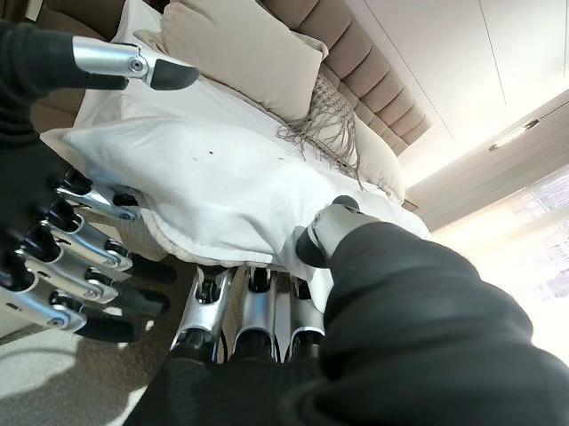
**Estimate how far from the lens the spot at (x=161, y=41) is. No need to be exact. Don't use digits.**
seventy-four centimetres

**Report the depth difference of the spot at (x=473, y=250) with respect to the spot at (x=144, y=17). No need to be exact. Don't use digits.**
one hundred sixty-eight centimetres

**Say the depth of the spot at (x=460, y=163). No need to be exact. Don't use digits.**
two hundred forty-four centimetres

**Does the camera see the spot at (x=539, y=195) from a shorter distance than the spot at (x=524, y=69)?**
no

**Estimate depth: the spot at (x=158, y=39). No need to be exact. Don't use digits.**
seventy-four centimetres

